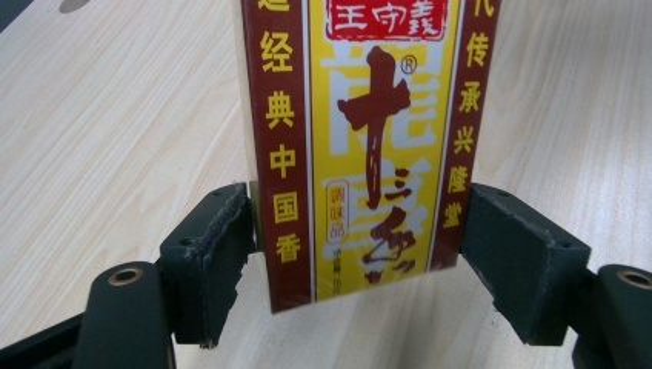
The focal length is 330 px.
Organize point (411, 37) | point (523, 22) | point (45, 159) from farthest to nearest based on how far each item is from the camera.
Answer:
1. point (45, 159)
2. point (523, 22)
3. point (411, 37)

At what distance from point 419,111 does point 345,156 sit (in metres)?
0.02

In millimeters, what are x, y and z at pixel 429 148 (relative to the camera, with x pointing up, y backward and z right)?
(9, -82, 25)

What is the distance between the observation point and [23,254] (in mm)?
213

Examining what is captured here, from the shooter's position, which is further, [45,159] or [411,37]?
[45,159]

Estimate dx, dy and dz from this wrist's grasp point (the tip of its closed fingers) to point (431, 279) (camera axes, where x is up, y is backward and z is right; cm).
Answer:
(-3.3, -3.1, 3.6)

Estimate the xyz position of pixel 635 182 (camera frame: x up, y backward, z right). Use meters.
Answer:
(0.001, -0.141, 0.132)

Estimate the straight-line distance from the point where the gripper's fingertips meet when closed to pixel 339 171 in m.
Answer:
0.04

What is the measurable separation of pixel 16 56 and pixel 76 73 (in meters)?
0.11

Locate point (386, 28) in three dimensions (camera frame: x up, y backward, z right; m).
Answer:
(0.032, -0.068, 0.012)

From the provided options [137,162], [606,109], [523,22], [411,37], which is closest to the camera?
[411,37]

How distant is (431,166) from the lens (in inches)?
3.29

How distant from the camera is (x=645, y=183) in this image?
0.458 ft

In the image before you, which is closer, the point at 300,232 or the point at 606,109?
the point at 300,232

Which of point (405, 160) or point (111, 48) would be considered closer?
point (405, 160)

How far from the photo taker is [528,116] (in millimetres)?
167

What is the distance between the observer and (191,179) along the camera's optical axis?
0.20 m

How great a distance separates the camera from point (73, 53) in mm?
313

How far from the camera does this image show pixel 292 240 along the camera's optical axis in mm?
80

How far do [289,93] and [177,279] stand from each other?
0.04 metres

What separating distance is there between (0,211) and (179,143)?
143mm

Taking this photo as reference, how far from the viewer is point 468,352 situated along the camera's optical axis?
0.13 m

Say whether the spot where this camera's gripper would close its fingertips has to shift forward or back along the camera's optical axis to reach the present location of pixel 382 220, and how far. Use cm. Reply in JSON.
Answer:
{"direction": "back", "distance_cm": 2.8}

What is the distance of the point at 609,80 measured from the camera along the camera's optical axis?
16.4 cm

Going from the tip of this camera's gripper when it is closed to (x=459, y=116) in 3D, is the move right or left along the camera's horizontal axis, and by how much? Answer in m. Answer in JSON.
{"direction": "right", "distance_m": 0.023}

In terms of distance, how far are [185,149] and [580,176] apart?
218 millimetres
